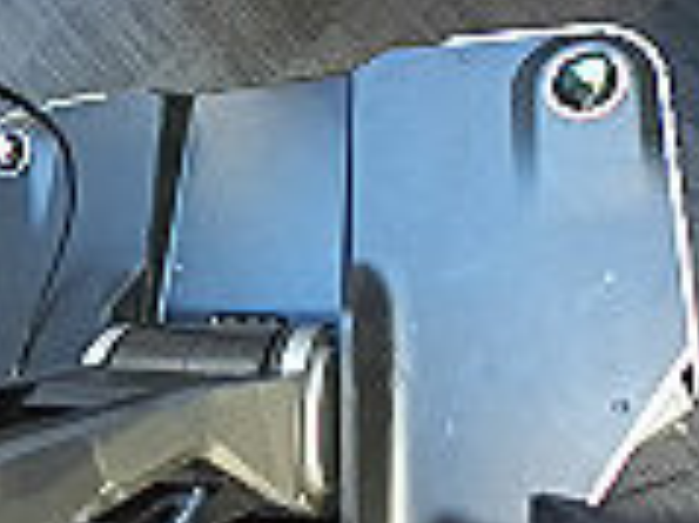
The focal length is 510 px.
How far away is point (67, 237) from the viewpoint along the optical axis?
46.9 cm

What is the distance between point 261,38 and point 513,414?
24.10 inches

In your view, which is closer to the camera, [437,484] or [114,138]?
[437,484]

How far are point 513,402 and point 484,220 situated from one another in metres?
0.129

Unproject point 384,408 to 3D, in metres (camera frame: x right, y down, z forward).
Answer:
(0.025, 0.107, 0.377)

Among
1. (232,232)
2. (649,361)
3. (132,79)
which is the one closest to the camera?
(649,361)

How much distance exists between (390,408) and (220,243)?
20.9cm

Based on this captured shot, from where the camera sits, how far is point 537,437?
1.171 ft

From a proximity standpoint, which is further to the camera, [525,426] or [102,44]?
[102,44]

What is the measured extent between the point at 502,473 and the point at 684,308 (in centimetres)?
15.7

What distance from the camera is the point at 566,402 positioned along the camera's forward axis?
14.13 inches

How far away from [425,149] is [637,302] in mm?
178

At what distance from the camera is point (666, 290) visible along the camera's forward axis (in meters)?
0.357

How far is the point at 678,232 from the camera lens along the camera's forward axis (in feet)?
1.191

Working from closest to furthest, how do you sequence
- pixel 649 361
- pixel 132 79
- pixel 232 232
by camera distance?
pixel 649 361 < pixel 232 232 < pixel 132 79

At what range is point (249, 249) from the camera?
0.453 m

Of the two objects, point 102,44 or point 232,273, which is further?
point 102,44

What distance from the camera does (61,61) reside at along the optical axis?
798 mm

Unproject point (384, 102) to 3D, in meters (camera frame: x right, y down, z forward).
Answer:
(0.027, -0.128, 0.422)

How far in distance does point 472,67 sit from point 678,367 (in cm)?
24.9

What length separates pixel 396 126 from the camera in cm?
41.5

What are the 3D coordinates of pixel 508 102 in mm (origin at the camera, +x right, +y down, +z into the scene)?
(115, -117, 396)

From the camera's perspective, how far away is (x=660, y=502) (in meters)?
0.585
